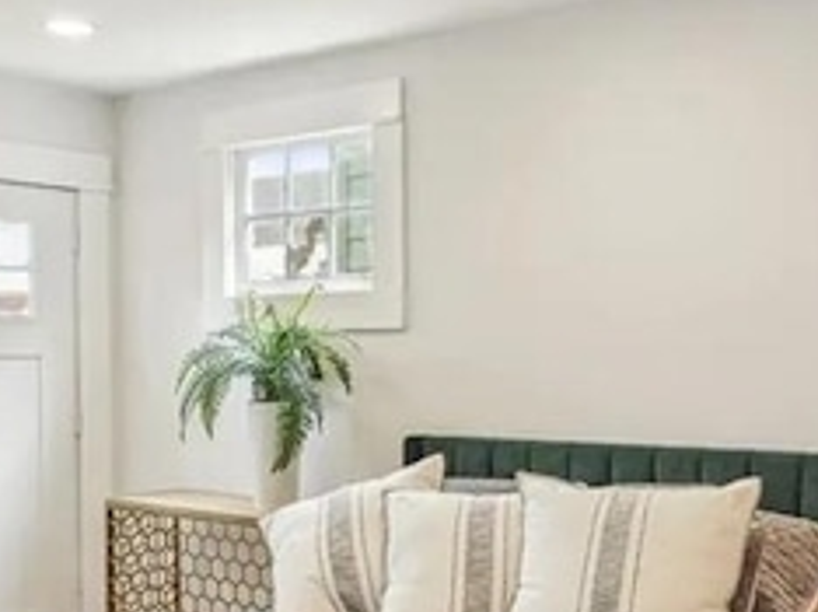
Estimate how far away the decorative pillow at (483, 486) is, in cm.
337.4
